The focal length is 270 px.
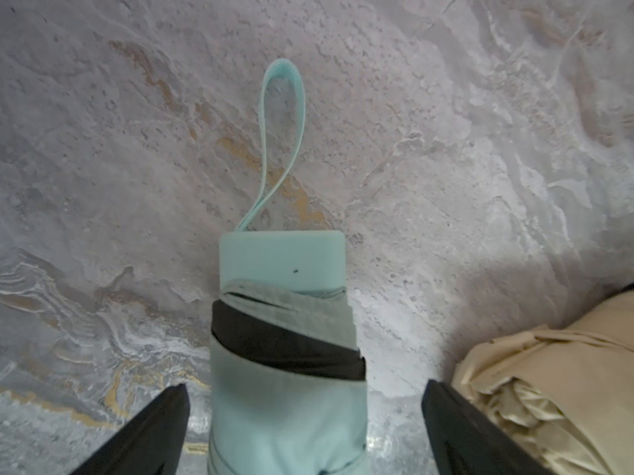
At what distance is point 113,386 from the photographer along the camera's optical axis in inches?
4.38

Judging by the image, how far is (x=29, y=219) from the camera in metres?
0.101

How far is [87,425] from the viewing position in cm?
10.9

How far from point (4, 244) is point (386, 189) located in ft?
0.541

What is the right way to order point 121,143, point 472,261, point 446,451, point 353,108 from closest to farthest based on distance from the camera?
point 446,451
point 121,143
point 353,108
point 472,261

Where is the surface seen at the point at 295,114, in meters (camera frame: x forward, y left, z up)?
(0.125, 0.010, 0.053)

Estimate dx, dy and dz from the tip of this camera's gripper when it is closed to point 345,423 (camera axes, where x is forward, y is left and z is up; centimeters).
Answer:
(0.4, -1.4, -1.3)

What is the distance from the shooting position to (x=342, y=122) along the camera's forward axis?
0.428 ft

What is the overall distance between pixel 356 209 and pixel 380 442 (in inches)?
4.70

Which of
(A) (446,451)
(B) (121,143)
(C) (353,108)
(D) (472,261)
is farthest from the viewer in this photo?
(D) (472,261)

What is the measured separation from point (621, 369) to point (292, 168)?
6.59 inches

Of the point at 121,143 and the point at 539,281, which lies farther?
the point at 539,281

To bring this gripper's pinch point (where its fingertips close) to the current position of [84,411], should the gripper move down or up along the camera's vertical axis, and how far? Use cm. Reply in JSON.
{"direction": "down", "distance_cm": 1.8}

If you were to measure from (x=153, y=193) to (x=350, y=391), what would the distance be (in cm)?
11.1

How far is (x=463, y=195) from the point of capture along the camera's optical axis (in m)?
0.149

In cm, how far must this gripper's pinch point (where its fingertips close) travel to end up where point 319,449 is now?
2.0

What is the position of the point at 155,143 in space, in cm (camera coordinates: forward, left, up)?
(11.1, 6.8, 3.7)

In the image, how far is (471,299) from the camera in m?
0.154

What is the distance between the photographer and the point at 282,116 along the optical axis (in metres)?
0.123

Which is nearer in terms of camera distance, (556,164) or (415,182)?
(415,182)

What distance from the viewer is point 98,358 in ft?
0.359

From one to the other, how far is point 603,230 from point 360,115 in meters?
0.172

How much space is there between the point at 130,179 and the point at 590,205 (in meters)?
0.254

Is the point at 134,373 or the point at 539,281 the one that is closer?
the point at 134,373

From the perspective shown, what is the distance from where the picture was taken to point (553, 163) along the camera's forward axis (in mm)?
163

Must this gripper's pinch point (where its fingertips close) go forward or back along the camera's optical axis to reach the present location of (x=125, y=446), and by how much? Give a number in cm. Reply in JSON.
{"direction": "back", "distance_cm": 3.2}

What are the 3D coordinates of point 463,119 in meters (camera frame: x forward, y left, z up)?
(0.147, -0.078, 0.059)
